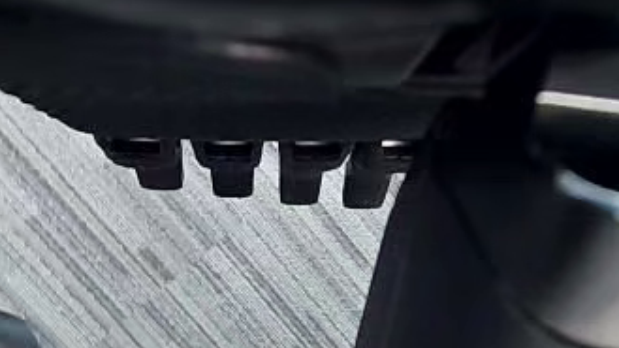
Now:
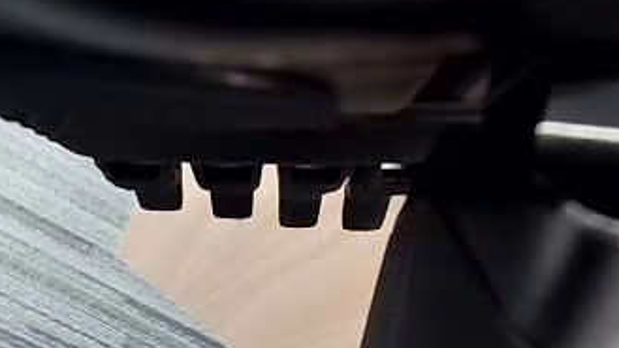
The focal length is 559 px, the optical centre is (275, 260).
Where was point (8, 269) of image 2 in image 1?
[307, 259]
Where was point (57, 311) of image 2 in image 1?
[331, 306]
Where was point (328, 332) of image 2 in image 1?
out of view
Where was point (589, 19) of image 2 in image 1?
on the gripper
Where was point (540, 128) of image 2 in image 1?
moved
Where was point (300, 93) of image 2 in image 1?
on the gripper
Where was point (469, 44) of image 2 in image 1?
on the gripper
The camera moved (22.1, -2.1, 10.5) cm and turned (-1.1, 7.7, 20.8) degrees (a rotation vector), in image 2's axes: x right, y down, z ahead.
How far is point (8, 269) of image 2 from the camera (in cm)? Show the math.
Match in image 1: (307, 259)
Lens distortion: small
Corrected for the turn = (307, 259) rotated by (1.1, -7.7, -20.8) degrees = (229, 251)
Shift in x = 229 - 8 = 221 px
Pixels from centre = 229 - 275 = -46 px
Depth = (focal length * move right - pixels from centre * move ahead) / shift = (559 * 22.1 - (-46) * 10.5) / 221 = (12353.9 - (-483)) / 221 = 12836.9 / 221 = 58.1 cm
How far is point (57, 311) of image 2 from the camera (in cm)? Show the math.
Match in image 1: (331, 306)
Lens distortion: small
Corrected for the turn = (331, 306) rotated by (1.1, -7.7, -20.8) degrees = (268, 286)
Shift in x = 268 - 57 = 211 px
Pixels from centre = 268 - 275 = -7 px
Depth = (focal length * move right - pixels from centre * move ahead) / shift = (559 * 22.1 - (-7) * 10.5) / 211 = (12353.9 - (-73.5)) / 211 = 12427.4 / 211 = 58.9 cm
